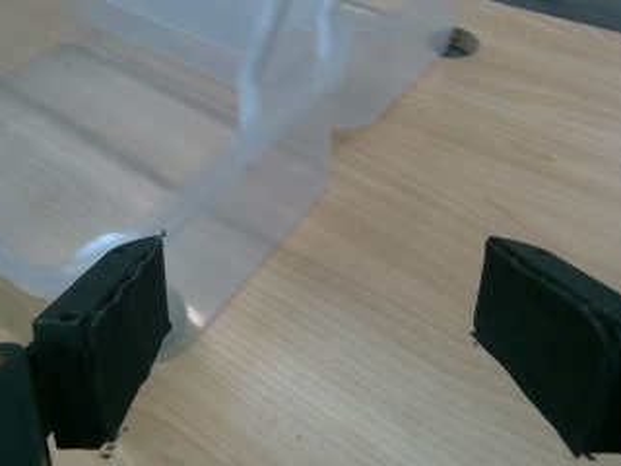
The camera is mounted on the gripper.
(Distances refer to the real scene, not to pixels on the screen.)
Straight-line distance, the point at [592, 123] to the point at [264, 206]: 0.256 meters.
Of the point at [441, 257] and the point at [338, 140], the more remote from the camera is the point at [338, 140].
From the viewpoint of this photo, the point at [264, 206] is 0.227 meters away.
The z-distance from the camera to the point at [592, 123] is 0.318 meters.
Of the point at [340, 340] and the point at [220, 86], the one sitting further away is the point at [220, 86].
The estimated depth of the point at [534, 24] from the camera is 0.397 meters.
